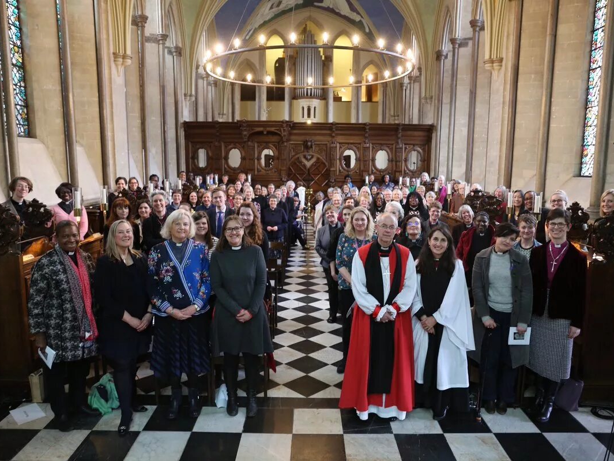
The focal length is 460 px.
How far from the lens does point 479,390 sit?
3797mm

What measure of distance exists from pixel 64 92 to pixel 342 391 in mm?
8588

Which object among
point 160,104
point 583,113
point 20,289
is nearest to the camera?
point 20,289

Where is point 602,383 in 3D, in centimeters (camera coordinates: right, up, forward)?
(260, -135, 398)

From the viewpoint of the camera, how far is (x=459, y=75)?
17.0m

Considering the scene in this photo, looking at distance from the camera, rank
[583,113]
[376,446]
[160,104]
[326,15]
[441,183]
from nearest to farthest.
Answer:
1. [376,446]
2. [583,113]
3. [441,183]
4. [160,104]
5. [326,15]

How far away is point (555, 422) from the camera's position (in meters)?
3.71

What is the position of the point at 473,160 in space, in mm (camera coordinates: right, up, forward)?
(5514, 2316, 15067)

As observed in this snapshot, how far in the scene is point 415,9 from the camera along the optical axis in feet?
65.0

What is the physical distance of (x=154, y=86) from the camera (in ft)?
54.2

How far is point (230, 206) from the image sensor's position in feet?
25.4

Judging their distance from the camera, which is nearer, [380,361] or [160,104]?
[380,361]

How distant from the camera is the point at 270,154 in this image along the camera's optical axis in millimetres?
22993

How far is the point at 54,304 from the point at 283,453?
2.04 meters

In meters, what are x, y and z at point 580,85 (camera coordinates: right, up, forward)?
(5.43, 2.88, 8.97)

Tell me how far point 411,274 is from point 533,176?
8447 mm

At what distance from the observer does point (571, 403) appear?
12.7 ft

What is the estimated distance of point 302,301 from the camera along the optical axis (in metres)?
7.07

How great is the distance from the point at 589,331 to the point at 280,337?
3252 millimetres

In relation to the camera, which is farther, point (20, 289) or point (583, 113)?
point (583, 113)

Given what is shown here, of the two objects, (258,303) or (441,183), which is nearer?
(258,303)

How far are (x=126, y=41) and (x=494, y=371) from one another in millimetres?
11821

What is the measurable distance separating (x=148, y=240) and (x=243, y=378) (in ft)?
6.79
